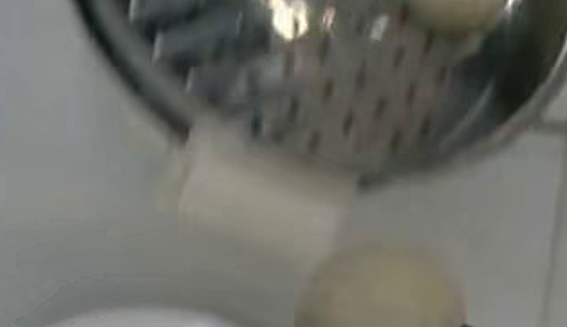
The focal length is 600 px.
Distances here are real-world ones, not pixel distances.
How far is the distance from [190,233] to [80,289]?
0.086m

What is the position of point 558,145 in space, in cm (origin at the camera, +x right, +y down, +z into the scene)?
(27.0, -1.8, 55.8)

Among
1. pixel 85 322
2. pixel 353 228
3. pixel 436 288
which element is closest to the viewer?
pixel 436 288

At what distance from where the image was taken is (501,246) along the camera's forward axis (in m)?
0.532

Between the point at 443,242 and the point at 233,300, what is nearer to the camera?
the point at 233,300

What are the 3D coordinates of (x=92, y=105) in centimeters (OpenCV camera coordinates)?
(-13.5, -4.1, 45.2)

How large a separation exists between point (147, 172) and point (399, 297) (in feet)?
0.908

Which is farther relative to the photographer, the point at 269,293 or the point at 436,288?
the point at 269,293

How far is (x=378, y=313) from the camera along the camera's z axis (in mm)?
225

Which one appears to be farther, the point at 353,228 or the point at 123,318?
the point at 353,228

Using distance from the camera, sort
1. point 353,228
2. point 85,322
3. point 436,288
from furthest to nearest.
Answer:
1. point 353,228
2. point 85,322
3. point 436,288

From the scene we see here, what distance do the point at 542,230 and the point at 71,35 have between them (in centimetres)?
43.8

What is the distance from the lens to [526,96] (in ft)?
1.095

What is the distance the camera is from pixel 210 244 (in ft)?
1.524

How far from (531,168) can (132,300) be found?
37.4 centimetres

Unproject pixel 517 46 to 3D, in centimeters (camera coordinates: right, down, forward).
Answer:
(14.4, -7.2, 35.7)

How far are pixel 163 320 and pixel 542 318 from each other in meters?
0.352

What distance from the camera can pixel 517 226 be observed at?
53.9 cm

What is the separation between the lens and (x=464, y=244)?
523mm

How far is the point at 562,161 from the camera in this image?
55.9 cm

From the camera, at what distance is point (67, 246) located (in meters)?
0.438

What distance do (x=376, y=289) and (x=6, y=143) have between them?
0.312 m

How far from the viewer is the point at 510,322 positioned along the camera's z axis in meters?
0.528
